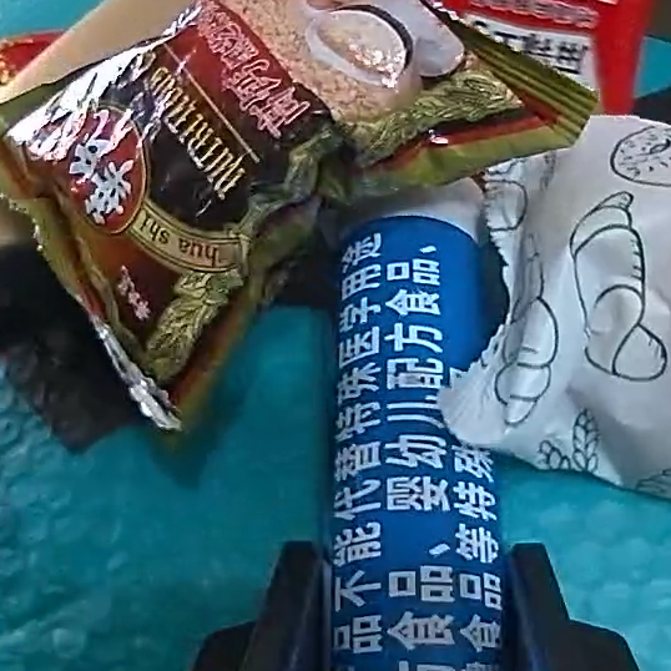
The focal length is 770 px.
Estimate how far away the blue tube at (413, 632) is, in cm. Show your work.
Physical size ≈ 2.4 cm
Edge pixels: (328, 632), (505, 632)
Apparent size = 505 − 328 = 177 px
Depth = focal length × physical size ÷ apparent size = 770 × 2.4 ÷ 177 = 10.4 cm
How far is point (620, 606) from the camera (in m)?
0.124
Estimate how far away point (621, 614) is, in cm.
12.3
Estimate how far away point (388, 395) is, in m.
0.115
